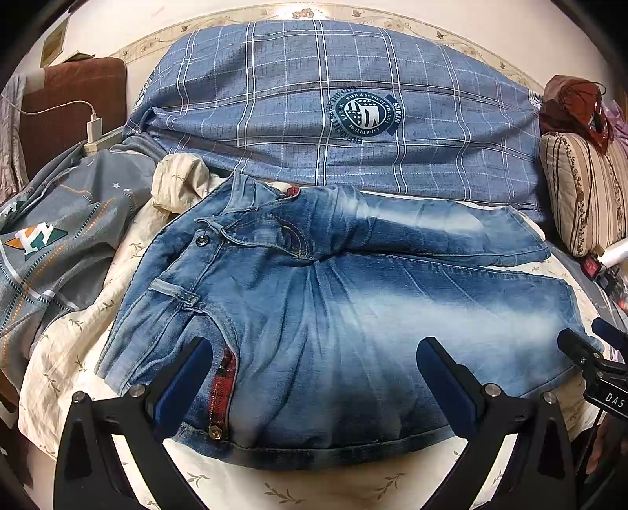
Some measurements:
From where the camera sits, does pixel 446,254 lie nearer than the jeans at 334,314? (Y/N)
N
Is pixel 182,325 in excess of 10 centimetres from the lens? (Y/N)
Y
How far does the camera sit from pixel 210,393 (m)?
roughly 0.126 metres
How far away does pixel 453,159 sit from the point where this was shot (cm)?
roughly 40.8 centimetres
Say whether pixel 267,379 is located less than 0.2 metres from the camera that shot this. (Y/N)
Y
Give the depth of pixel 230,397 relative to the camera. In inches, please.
roughly 5.0 inches
